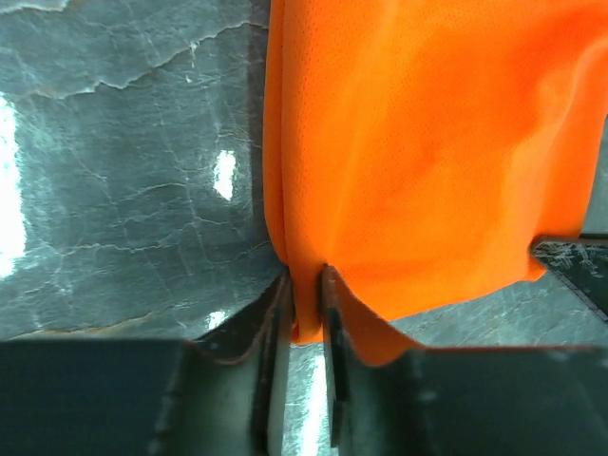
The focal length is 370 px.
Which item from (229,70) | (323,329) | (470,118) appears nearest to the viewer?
(229,70)

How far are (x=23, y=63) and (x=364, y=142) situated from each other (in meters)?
0.11

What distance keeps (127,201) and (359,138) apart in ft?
0.29

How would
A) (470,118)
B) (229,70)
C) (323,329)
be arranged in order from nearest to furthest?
(229,70) → (323,329) → (470,118)

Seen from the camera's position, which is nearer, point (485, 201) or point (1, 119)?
point (1, 119)

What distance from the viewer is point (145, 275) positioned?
0.412 feet

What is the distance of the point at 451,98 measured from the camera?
0.16 metres

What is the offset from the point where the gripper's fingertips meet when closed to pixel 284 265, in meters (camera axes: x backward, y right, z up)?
(0.000, -0.008, 0.004)

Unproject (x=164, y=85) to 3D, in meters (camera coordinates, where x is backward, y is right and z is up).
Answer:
(-0.112, -0.044, 0.044)

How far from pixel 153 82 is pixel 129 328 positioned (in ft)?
0.27

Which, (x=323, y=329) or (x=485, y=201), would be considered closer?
(x=323, y=329)

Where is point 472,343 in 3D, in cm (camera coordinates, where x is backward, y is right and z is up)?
(-23.8, 10.5, -7.3)

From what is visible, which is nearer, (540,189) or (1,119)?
(1,119)

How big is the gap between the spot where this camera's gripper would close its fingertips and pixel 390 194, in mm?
51

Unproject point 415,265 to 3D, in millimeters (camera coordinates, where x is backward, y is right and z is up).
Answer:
(-179, 51, -17)

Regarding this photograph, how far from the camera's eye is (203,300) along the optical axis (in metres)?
0.14

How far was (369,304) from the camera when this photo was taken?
0.17 metres

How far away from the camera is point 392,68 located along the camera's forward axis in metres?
0.15

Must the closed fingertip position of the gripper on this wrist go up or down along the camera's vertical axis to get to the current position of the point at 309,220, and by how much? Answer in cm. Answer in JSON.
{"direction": "up", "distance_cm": 2.2}

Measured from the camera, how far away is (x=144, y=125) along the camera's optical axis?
112 millimetres

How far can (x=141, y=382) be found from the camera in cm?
3.2

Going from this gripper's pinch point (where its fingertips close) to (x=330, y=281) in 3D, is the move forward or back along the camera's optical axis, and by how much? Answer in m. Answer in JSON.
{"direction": "back", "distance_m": 0.027}

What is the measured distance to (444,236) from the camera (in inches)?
7.13

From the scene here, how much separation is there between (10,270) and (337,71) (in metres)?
0.12

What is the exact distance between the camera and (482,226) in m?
0.19

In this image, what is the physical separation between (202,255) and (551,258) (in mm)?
193

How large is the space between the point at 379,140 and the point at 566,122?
0.13 metres
